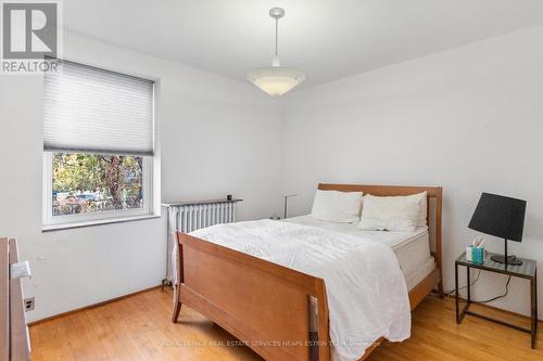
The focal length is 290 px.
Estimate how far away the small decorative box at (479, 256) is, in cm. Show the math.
Opposite edges: (478, 246), (478, 264)
Actual size ≈ 14.3 cm
Size in the image = 264 − 246 = 18 px
Distance from the camera = focal length × actual size / size in the image = 290 × 14.3 / 18 = 230.4 cm
